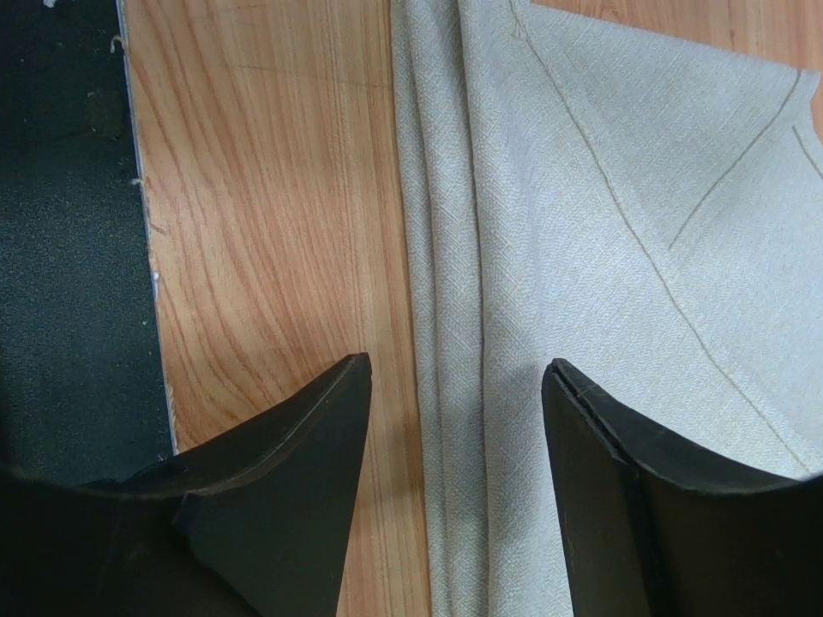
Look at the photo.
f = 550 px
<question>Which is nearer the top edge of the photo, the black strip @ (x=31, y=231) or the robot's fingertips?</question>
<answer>the black strip @ (x=31, y=231)</answer>
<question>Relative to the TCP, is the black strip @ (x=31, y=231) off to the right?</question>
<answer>no</answer>
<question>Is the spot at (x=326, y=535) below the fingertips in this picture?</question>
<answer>yes</answer>
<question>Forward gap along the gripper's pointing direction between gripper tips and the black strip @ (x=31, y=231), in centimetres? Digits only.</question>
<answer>1.3</answer>
